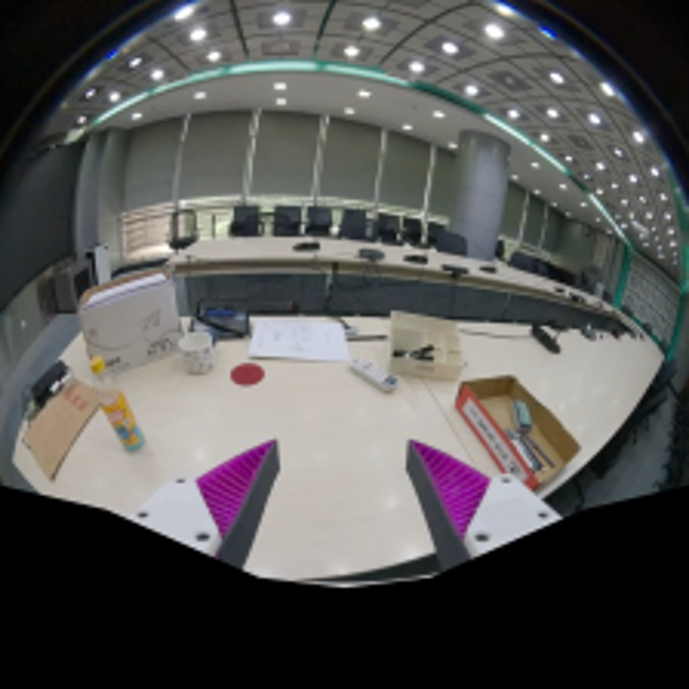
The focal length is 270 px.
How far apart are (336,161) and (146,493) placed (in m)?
5.80

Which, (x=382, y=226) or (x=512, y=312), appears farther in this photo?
(x=382, y=226)

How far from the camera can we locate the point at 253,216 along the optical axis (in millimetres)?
4025

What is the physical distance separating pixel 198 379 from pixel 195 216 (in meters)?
4.82

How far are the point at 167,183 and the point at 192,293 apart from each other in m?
3.70

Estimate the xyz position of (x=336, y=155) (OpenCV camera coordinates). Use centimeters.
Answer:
(-16.5, -381.1, 446.7)

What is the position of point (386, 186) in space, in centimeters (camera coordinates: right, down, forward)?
(90.9, -348.5, 517.7)

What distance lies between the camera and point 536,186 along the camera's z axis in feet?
16.43

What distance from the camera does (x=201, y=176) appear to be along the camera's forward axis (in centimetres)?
372.2

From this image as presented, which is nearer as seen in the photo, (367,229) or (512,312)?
(512,312)

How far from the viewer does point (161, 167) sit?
322.1 cm

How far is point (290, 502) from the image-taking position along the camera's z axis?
1.278ft

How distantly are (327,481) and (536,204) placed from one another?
401.86 inches

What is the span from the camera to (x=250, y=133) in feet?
11.85

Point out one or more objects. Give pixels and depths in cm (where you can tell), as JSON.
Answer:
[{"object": "small bottle", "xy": [127, 426], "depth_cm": 36.2}, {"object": "big pale table", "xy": [324, 416], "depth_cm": 57.9}, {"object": "flat wooden tray", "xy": [56, 429]}, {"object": "open cardboard box", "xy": [426, 346]}, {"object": "white sheet", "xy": [302, 339], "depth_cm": 83.1}]

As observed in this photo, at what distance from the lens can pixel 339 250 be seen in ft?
7.07

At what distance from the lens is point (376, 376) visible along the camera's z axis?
26.97 inches

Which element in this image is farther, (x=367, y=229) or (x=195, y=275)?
(x=367, y=229)
